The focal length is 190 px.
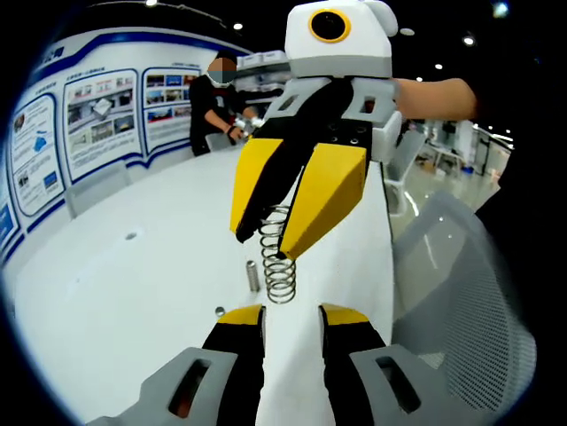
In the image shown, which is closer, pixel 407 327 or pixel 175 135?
pixel 407 327

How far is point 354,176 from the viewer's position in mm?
67

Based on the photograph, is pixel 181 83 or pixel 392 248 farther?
pixel 181 83

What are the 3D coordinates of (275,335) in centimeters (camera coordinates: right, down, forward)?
(-1.6, 15.3, 20.8)

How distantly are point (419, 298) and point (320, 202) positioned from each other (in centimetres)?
29.2

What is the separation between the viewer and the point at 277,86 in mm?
2052

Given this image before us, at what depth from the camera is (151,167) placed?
1805 mm

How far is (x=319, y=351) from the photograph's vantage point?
0.19 m

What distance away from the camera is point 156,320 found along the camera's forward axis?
0.20 meters

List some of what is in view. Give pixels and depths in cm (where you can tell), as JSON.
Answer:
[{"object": "spring", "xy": [280, 261]}, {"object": "bare metal pin", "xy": [252, 274], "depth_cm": 24.8}]

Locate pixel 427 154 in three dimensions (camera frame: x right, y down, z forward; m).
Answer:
(3.590, -1.610, 3.669)

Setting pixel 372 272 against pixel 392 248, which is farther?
pixel 392 248

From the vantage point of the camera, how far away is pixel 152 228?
1.339 ft

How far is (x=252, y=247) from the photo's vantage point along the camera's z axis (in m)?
0.37

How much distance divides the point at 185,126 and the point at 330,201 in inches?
108.53

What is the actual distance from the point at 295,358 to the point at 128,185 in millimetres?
1108

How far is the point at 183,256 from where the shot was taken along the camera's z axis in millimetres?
329

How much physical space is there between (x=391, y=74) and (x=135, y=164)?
2.42 meters
